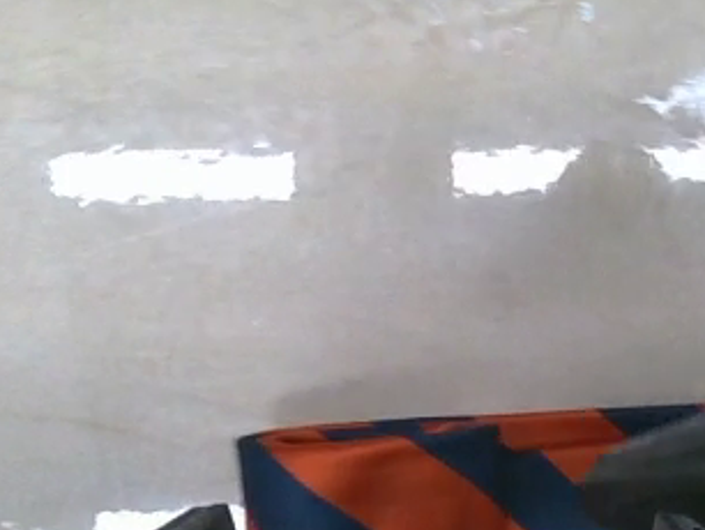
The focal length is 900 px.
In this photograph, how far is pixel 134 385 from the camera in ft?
0.83

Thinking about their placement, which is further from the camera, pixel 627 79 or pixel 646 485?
pixel 627 79

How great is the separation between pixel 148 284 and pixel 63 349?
0.03m

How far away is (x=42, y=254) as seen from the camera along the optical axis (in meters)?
0.26

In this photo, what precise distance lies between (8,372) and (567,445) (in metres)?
0.15

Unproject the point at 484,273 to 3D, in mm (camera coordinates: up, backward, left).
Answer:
(-2, -244, -36)

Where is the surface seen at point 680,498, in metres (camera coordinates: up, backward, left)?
(-0.040, -0.145, -0.056)

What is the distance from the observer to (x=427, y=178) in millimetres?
246

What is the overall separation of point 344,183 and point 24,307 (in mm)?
92

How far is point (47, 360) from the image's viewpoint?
25.6 centimetres

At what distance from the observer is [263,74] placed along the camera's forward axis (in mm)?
251

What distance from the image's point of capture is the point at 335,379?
24.8 cm

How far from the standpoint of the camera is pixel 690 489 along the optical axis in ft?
0.47

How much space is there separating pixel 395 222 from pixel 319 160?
0.03m

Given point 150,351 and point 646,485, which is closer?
point 646,485

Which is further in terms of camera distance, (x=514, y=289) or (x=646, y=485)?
(x=514, y=289)

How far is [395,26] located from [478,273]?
6.8 centimetres

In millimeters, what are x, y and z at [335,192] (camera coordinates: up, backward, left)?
(19, -249, 4)

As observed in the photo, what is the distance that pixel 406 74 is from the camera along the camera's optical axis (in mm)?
248

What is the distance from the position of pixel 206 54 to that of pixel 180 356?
0.263ft

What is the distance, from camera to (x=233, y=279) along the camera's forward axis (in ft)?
0.82
